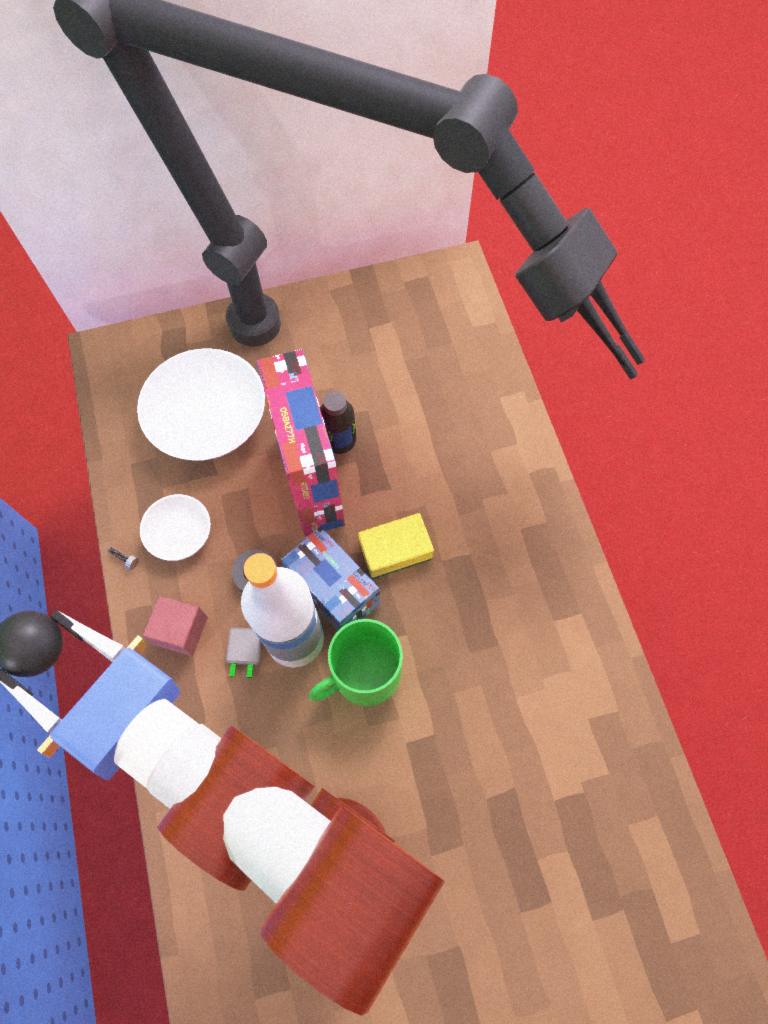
Need depth of the sponge @ (x=395, y=546) from the camera. I need it in cm. Round it. Number only.
104
Need depth of the box @ (x=302, y=440) from the camera. I need it in cm. Round it. Number only.
91
Need depth of the bottle @ (x=281, y=612) from the camera. I need it in cm. Round it. Number only.
83
Need depth of the block @ (x=175, y=626) from the camera. I need it in cm. Round it. Number only.
99
